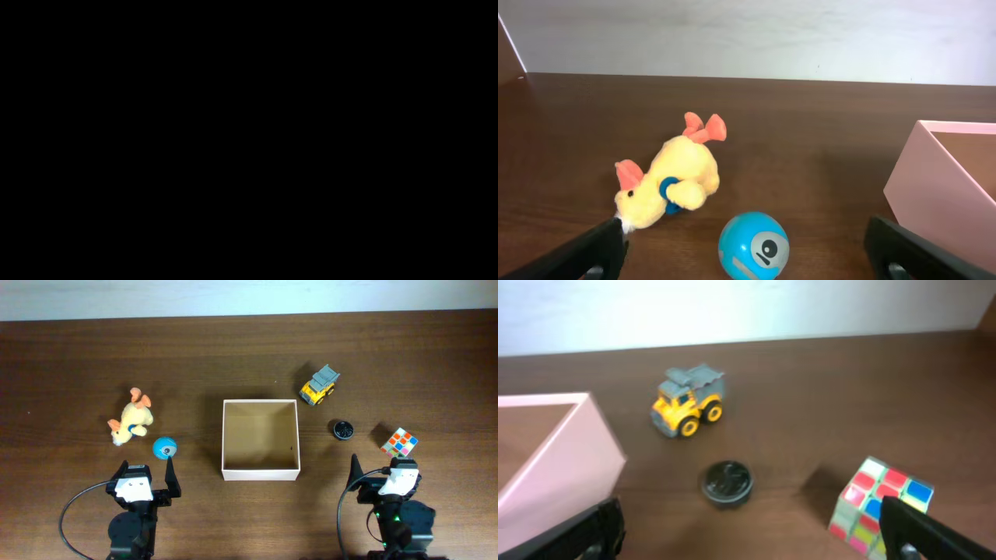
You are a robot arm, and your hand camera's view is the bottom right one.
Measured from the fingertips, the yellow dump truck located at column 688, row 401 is 251 mm away.
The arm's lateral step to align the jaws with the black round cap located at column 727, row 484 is 18 mm left.
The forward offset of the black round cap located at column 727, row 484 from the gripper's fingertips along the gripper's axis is 135 mm.
